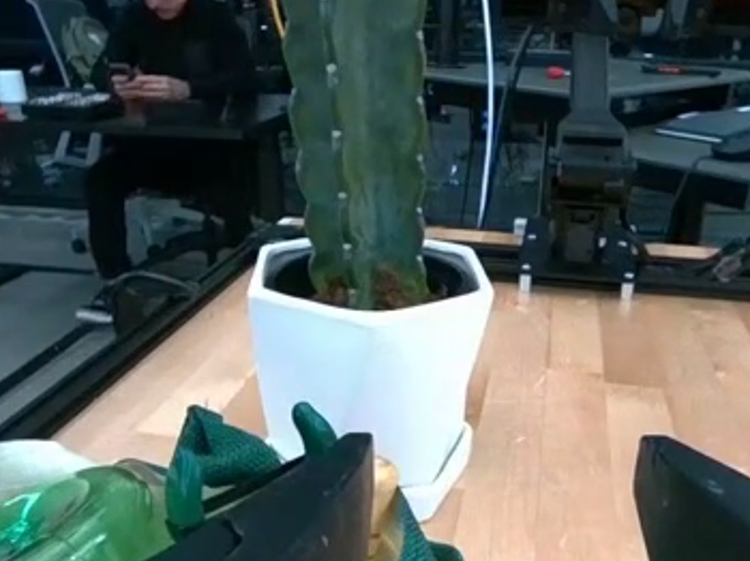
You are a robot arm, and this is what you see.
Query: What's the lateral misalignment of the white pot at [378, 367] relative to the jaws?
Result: 0.040 meters to the left
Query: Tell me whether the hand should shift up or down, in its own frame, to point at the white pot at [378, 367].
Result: down
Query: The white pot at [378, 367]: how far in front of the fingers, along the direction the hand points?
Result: 0.215 meters
